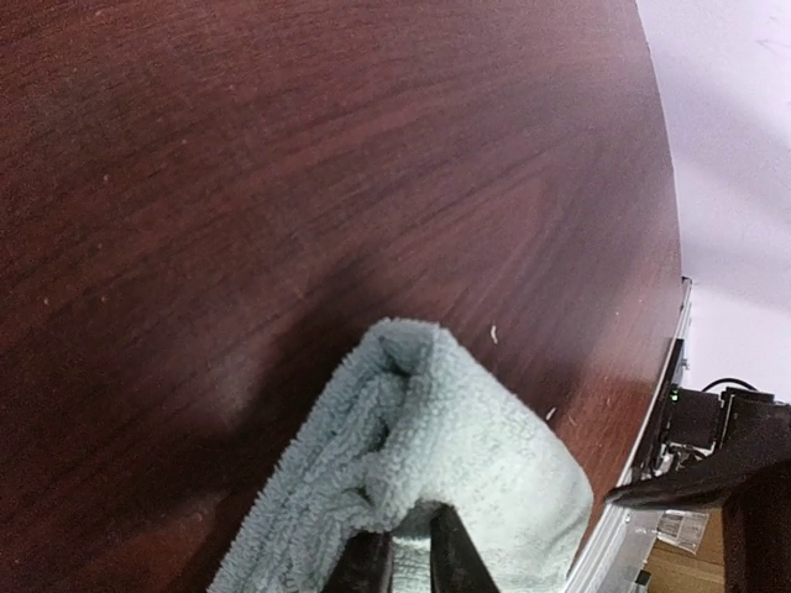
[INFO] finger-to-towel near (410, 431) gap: 34mm
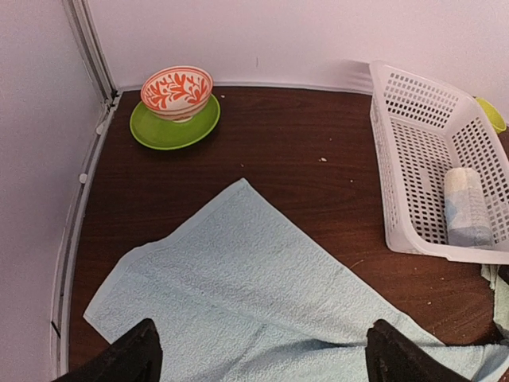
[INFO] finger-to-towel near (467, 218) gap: 387mm
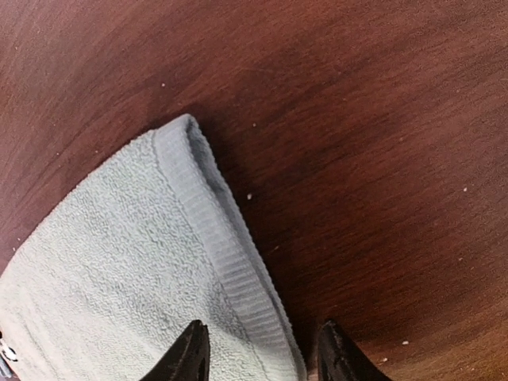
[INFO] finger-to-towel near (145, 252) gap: 56mm
